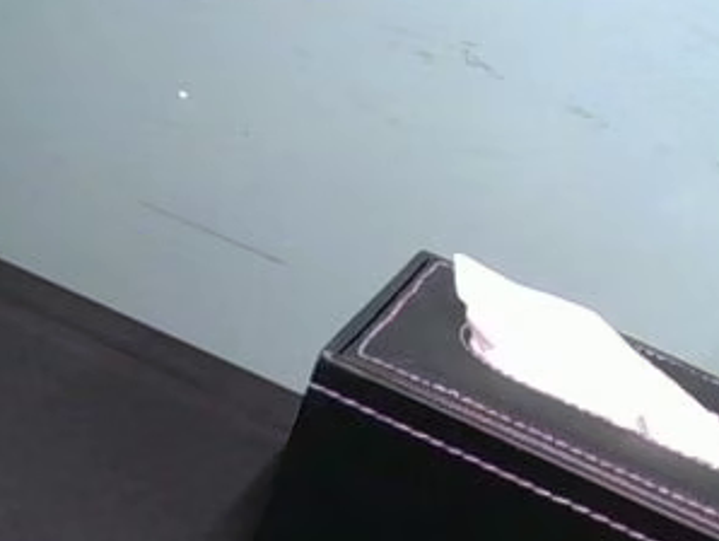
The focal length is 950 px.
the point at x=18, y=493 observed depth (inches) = 12.3
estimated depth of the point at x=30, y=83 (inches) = 28.9
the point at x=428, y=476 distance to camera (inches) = 10.6
